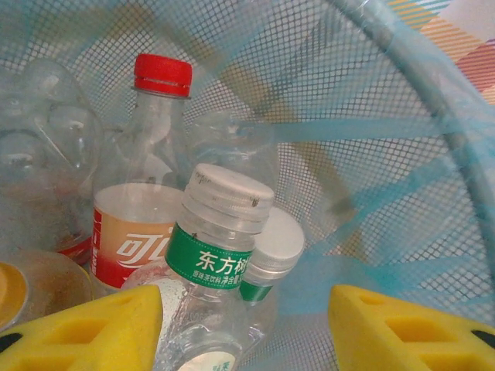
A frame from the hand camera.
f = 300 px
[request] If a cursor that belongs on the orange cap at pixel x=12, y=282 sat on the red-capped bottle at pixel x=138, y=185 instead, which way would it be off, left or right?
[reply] right
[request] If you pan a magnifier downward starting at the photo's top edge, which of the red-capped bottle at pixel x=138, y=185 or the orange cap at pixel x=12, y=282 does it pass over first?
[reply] the red-capped bottle
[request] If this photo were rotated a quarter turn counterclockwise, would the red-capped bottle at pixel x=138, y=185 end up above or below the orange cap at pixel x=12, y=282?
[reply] above
